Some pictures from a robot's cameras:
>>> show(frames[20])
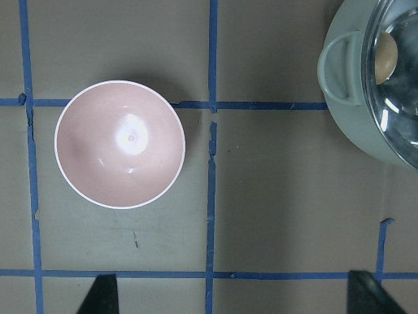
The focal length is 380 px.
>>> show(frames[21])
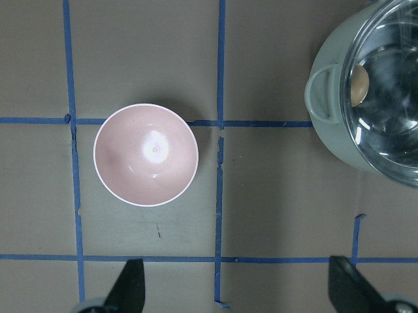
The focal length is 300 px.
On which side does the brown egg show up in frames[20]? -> Right.
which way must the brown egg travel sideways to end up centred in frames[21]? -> Left.
